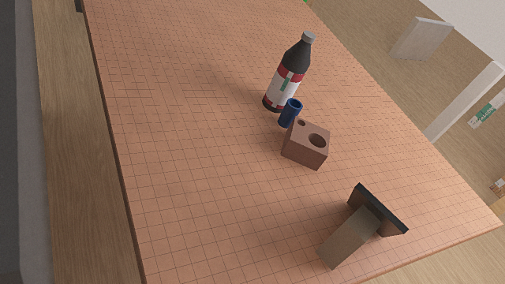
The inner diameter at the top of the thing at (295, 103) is 3 centimetres.
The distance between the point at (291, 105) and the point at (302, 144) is 13 centimetres.
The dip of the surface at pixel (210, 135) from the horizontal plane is 0 deg.
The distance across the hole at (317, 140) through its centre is 4 centimetres.
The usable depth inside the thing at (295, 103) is 6 centimetres.
